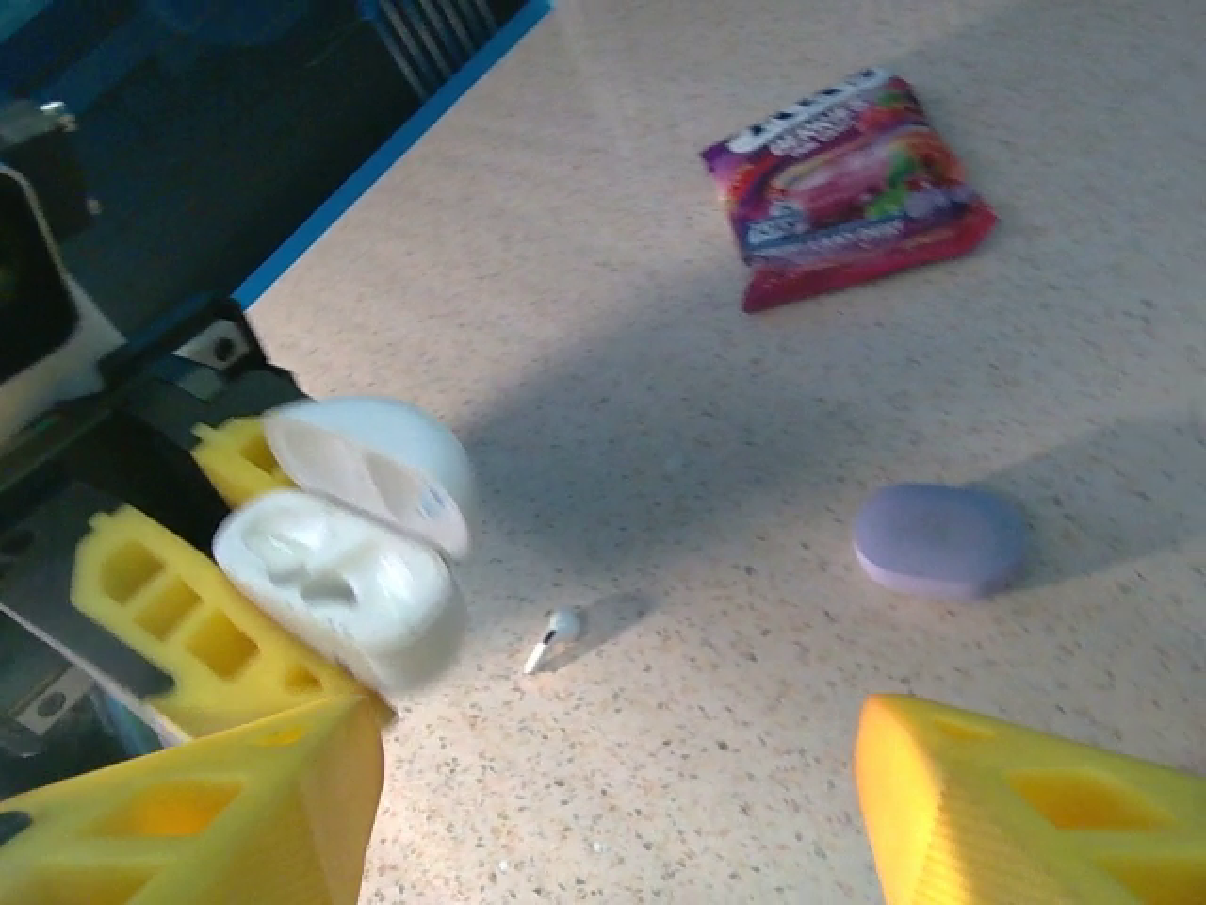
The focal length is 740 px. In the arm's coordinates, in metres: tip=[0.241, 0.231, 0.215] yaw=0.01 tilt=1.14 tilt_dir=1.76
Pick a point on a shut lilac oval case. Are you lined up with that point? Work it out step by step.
Shut lilac oval case: pixel (939, 540)
Where the gripper would land, going straight down: below the picture
Gap right in the picture ≈ 0.058 m
Gap up in the picture ≈ 0.111 m
Picture right, in the arm's axes = (cos(yaw), sin(yaw)) = (cos(0.01), sin(0.01)) = (1.000, 0.010)
Picture up, in the arm's axes = (-sin(yaw), cos(yaw)) = (-0.010, 1.000)
Move = gap right × picture right + gap up × picture up = 0.058 × (1.000, 0.010) + 0.111 × (-0.010, 1.000) = (0.057, 0.112) m
Goal = tip + move = (0.241, 0.231) + (0.057, 0.112) = (0.298, 0.343) m
Distance to move = √(0.057² + 0.112²) = 0.126 m
Lined up (within 0.02 m)? 0.126 ≥ 0.02, so no
